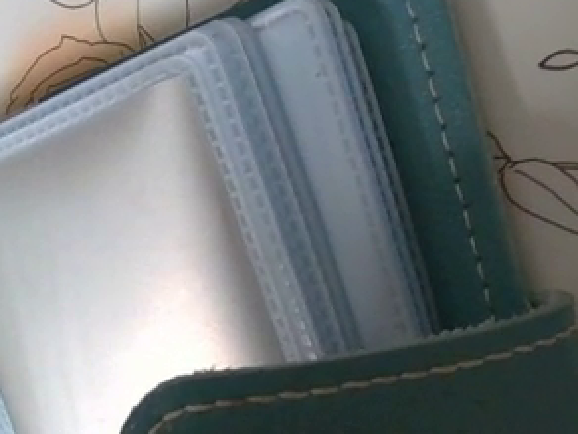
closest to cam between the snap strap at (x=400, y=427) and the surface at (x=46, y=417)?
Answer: snap strap at (x=400, y=427)
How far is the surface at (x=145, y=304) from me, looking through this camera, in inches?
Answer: 3.9
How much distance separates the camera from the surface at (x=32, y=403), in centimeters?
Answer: 11.7
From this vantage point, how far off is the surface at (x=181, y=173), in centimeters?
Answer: 9.2
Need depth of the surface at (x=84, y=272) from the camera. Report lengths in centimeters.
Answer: 10.3
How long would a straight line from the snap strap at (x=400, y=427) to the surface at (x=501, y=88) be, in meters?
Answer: 0.039
